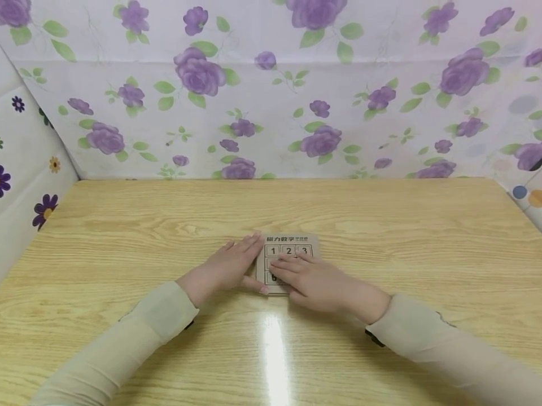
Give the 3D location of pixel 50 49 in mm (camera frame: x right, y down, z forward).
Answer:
(-355, -274, 424)

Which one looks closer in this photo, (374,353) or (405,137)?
(374,353)

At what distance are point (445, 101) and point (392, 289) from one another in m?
0.400

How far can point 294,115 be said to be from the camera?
542mm

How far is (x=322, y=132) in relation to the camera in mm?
575

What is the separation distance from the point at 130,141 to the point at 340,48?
1.462ft

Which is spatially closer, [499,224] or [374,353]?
[374,353]

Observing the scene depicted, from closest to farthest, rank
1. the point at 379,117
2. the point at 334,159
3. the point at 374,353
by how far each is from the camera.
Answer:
the point at 374,353 → the point at 379,117 → the point at 334,159

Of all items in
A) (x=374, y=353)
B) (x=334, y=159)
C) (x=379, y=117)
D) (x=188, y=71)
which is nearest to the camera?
(x=374, y=353)

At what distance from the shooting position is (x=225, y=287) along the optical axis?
403mm

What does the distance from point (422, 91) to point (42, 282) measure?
0.778 meters

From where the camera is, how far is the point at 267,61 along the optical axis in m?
0.456

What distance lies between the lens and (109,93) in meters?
0.486

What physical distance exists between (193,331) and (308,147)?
44.4 cm

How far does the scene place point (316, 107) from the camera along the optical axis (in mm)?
530

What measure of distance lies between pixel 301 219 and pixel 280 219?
4.4 cm

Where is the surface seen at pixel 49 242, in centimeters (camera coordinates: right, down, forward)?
(-44.0, 8.7, 52.2)

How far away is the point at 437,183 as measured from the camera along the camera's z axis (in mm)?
681

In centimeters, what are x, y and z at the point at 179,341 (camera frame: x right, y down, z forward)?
(-13.7, 23.0, 40.5)

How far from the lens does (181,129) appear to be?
21.56 inches

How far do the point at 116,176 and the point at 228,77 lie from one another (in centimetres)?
38.4

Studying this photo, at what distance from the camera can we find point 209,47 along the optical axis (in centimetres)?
43.8

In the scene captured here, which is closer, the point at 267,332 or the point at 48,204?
the point at 267,332
